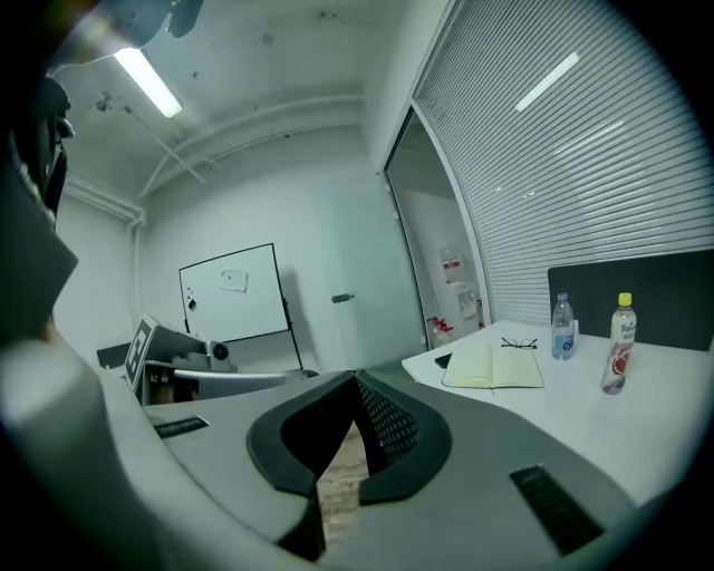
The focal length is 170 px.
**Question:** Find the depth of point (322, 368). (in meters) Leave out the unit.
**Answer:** 1.816

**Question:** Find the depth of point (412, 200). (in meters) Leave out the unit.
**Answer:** 2.065

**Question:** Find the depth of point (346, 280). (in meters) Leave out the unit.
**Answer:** 1.686

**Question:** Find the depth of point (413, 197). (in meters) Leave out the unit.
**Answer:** 2.071

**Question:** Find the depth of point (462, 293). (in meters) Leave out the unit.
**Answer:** 1.810

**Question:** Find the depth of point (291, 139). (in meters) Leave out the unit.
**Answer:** 1.853

